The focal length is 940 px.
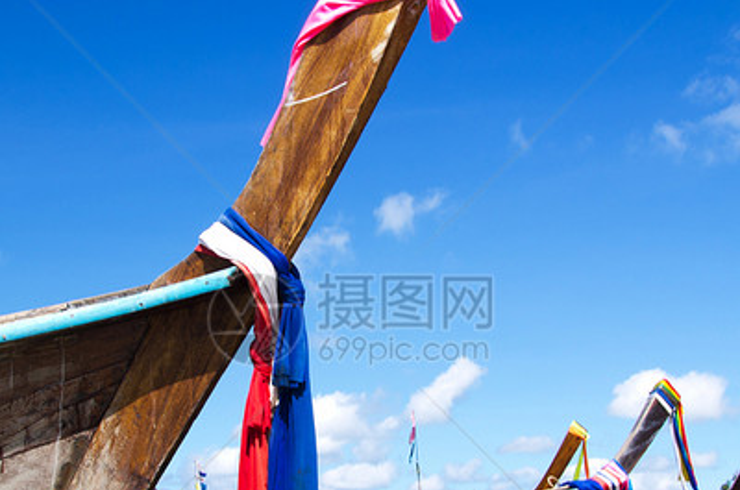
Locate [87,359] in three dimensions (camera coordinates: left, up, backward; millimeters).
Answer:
(1100, -448, -3616)

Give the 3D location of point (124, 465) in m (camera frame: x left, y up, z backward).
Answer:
(0.95, -0.85, -3.56)

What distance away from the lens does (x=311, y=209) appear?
377cm

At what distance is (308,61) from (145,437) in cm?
163

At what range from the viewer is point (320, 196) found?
3776 mm

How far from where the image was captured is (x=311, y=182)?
3764 mm

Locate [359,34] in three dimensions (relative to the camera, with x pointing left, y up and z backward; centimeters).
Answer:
(4, 84, -383)

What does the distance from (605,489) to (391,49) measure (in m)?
7.55

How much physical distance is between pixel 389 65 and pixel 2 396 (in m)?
1.99

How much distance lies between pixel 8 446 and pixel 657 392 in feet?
26.9

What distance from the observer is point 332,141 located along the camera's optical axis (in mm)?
3749

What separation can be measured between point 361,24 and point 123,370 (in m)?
1.67

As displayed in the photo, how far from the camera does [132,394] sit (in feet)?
11.9

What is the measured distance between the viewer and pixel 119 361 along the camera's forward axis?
143 inches

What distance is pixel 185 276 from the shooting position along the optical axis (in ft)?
12.3

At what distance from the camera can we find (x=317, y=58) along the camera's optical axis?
3858 mm

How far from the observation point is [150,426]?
11.8 ft

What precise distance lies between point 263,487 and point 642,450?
7.68 metres
